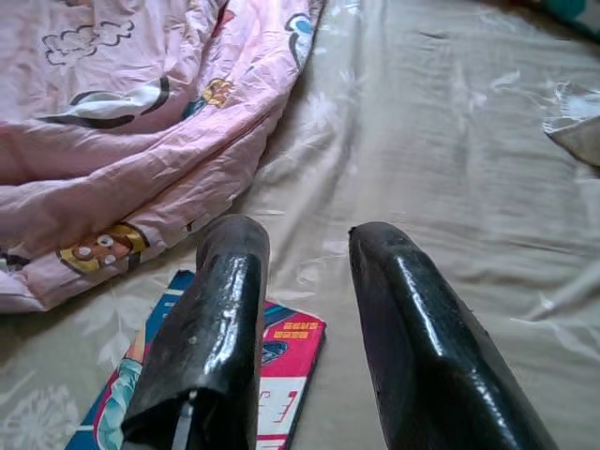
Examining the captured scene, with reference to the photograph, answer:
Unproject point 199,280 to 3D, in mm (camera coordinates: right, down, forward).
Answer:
(-18, 11, 69)

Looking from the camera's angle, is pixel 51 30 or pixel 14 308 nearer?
pixel 14 308

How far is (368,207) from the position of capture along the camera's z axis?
0.431 meters

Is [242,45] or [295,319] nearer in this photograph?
[295,319]

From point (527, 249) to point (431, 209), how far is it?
110 mm

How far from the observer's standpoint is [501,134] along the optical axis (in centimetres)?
51.9

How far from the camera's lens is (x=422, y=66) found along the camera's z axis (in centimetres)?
60.4

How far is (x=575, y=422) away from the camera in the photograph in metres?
0.304

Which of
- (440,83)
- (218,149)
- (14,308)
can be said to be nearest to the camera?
(14,308)

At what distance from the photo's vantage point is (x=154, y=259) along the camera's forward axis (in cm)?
37.2

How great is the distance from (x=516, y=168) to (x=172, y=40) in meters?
0.522

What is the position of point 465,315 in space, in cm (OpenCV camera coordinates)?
(2.9, 1.6, 6.3)

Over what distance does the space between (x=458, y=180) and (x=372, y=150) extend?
114mm

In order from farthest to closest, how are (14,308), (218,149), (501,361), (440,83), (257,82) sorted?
(440,83), (257,82), (218,149), (14,308), (501,361)

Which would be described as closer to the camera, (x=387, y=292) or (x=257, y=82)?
(x=387, y=292)

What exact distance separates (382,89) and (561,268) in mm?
337

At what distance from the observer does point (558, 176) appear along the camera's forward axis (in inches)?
18.78

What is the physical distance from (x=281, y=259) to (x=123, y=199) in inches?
6.46

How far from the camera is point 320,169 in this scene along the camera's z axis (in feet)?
1.492

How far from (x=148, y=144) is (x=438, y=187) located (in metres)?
0.337

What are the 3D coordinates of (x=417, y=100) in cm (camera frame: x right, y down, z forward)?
(18.0, -18.1, 55.3)

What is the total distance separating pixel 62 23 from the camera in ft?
1.962

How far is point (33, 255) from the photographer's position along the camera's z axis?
343 millimetres
